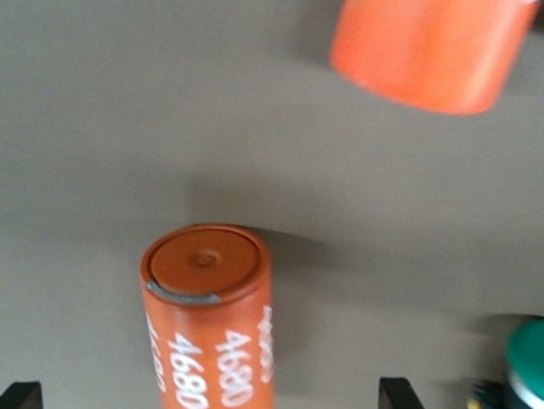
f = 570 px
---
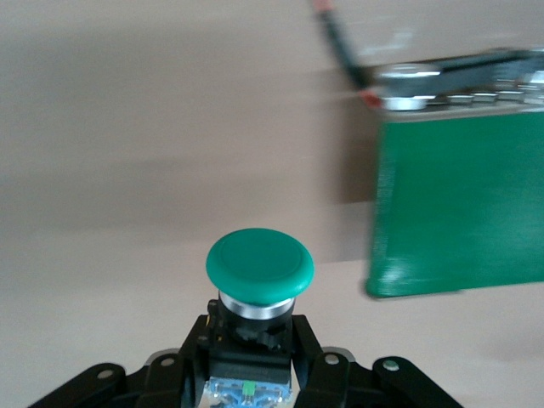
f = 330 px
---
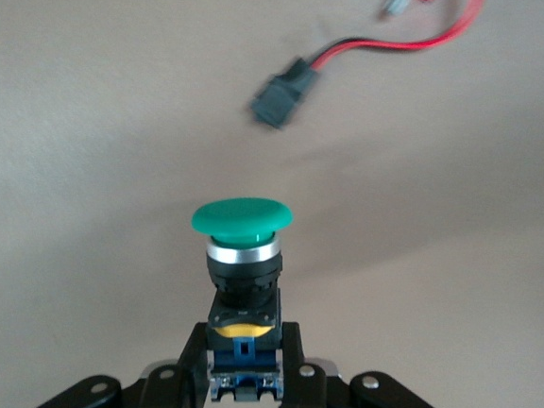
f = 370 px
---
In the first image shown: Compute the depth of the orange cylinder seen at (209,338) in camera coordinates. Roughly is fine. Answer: approx. 7 in
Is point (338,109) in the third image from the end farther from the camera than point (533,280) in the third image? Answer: no
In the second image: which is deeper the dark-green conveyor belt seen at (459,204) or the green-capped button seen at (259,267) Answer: the dark-green conveyor belt
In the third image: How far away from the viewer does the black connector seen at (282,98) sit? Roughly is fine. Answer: approx. 7 in
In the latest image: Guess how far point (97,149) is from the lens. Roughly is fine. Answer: approx. 8 in
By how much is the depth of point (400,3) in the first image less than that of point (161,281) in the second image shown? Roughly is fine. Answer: 8 in
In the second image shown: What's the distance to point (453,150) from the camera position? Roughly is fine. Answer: approx. 8 in
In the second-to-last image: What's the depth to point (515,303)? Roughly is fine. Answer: approx. 16 in
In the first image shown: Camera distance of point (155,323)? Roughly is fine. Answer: approx. 8 in
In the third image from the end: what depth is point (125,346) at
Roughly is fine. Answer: approx. 10 in
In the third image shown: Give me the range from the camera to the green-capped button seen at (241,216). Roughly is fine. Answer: approx. 6 in
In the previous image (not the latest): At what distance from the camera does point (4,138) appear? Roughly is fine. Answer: approx. 10 in
